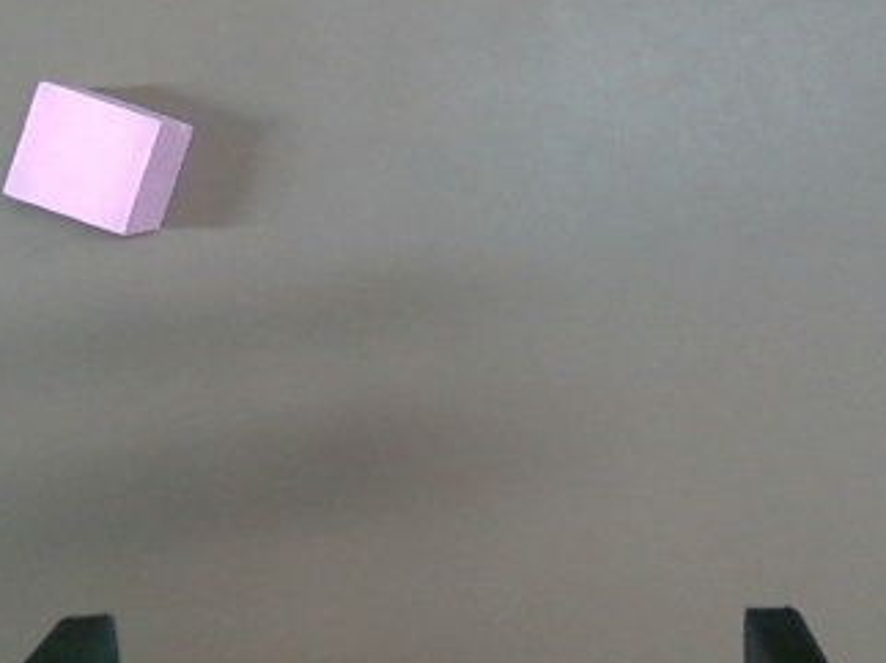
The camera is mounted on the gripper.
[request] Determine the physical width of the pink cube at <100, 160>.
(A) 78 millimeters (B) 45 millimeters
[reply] A
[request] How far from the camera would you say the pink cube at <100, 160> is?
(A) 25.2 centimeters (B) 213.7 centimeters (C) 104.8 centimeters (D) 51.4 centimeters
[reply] D
